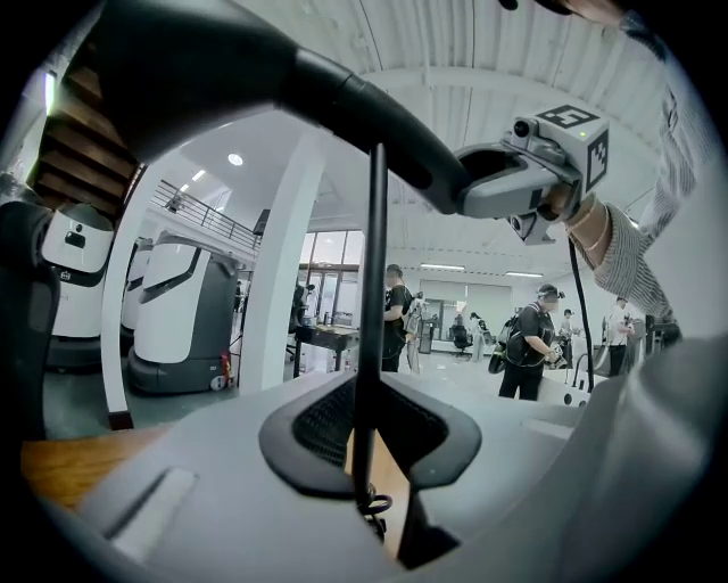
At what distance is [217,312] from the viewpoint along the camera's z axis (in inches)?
40.13

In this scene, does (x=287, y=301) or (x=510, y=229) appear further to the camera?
(x=510, y=229)

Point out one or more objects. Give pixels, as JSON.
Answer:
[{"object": "dark rod", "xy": [371, 308]}]

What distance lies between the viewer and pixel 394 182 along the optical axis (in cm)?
221.4

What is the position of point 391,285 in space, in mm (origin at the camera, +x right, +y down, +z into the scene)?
(292, -44, 1828)

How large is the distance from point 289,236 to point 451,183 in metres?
1.19

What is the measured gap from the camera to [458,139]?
1.33 meters

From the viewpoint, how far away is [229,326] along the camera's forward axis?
1.11 metres

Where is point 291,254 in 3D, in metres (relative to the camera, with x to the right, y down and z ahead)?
(-0.513, -0.245, 1.143)

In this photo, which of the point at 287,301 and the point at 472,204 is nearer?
the point at 472,204

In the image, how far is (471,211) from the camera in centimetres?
11.1

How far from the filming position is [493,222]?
261.0 centimetres

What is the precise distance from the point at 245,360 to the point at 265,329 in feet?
1.01

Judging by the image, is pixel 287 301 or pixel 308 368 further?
pixel 308 368

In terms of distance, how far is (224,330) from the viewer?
107.0cm

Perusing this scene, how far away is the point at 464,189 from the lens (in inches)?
4.27

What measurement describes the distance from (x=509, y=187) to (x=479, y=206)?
0.089ft

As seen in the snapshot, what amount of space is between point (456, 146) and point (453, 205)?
86.90 inches
